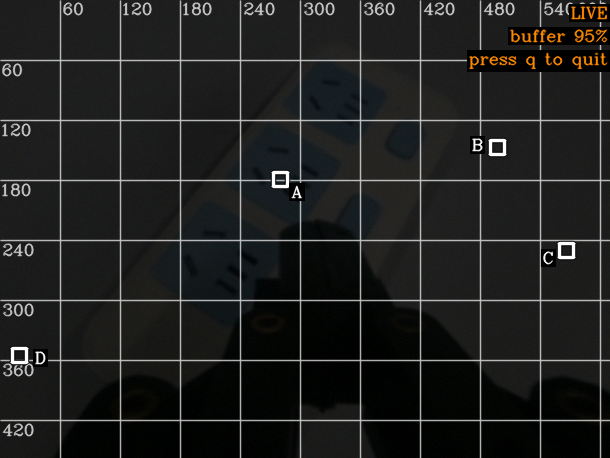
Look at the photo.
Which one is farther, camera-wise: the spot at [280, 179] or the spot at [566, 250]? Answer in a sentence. It would be the spot at [566, 250].
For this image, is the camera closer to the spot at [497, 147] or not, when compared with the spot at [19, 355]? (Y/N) N
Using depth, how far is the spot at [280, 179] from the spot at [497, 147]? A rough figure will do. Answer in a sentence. It comes to 12 cm.
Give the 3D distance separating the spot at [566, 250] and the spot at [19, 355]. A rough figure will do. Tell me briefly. Best guess: 24 cm.
